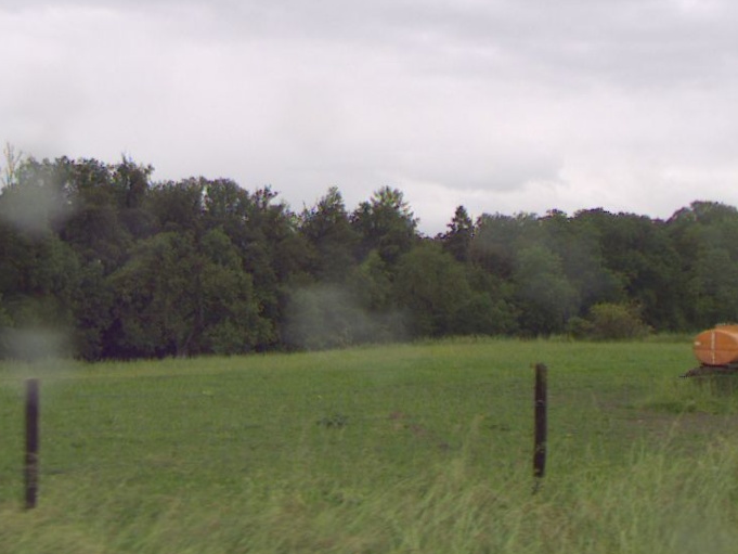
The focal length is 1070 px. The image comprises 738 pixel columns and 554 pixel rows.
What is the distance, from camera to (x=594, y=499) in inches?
308

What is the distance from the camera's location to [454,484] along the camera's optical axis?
733 centimetres

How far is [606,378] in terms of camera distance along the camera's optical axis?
89.6 ft

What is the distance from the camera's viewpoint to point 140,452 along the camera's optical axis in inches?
508

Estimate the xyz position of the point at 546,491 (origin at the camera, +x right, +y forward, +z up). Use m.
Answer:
(1.25, 8.25, -1.51)

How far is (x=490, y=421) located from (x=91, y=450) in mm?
6686

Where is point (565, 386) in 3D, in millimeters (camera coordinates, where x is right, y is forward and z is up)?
(4259, 25291, -2369)

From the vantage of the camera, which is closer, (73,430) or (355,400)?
(73,430)

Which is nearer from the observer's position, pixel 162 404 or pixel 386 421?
pixel 386 421

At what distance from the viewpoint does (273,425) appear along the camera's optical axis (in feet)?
52.3

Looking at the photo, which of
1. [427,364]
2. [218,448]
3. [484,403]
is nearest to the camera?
[218,448]

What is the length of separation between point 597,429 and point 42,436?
7956mm

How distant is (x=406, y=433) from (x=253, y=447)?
273 cm

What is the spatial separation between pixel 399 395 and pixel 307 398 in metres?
1.75

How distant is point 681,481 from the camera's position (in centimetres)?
831

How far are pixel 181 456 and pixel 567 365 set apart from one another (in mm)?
18963

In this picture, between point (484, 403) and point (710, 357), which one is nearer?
point (484, 403)

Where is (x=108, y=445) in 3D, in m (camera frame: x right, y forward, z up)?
(-3.34, 13.39, -2.08)

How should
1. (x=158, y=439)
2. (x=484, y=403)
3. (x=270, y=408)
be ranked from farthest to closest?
(x=484, y=403), (x=270, y=408), (x=158, y=439)

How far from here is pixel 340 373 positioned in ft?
85.6

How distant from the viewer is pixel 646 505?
8.02 meters

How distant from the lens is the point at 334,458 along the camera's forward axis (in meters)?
12.8

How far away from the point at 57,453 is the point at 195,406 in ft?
18.9
